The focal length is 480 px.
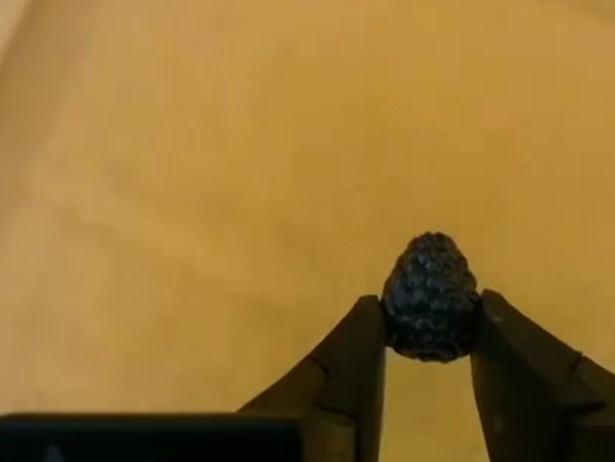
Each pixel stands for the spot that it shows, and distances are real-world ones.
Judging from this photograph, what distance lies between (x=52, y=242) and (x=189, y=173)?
0.155 feet

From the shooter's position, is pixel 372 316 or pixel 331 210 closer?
pixel 372 316

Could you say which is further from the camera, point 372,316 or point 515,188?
point 515,188

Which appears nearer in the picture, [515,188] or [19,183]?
[515,188]

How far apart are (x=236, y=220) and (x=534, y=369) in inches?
4.03

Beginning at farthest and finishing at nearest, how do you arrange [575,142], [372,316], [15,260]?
[15,260] → [575,142] → [372,316]

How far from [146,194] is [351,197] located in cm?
6.3

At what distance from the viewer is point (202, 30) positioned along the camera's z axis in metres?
0.154

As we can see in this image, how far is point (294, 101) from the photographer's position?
14.9cm

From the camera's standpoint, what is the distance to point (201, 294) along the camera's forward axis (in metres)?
0.149

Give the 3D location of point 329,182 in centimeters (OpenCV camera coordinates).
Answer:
(0.7, -1.5, 14.6)

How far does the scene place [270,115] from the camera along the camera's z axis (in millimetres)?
149

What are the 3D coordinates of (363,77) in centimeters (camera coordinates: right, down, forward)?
(1.7, -4.7, 14.6)

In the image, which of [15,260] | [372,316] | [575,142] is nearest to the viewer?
[372,316]

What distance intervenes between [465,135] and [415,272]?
0.069 m

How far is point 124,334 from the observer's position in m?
0.152

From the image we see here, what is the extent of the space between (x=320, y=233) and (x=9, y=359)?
10.2cm

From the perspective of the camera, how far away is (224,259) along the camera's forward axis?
149 mm

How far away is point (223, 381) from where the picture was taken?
0.147 metres

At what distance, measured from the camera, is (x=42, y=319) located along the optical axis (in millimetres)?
155

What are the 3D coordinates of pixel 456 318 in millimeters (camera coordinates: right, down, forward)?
(29, 17, 91)

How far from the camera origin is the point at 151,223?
15.3cm

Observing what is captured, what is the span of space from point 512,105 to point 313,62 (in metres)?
0.063
